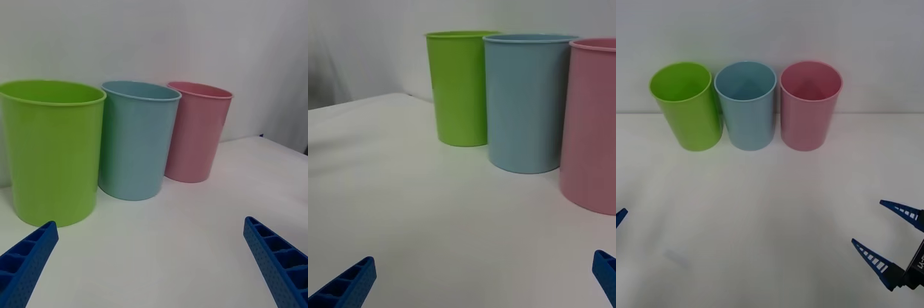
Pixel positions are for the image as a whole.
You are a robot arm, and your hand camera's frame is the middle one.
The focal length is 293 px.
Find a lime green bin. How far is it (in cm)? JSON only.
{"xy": [461, 89], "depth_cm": 57.4}
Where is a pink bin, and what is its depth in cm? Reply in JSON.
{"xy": [613, 133], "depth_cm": 36.4}
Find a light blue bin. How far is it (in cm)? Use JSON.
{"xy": [528, 107], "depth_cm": 46.8}
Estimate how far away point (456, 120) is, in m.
0.611
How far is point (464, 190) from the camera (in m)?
0.485
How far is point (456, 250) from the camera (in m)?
0.364
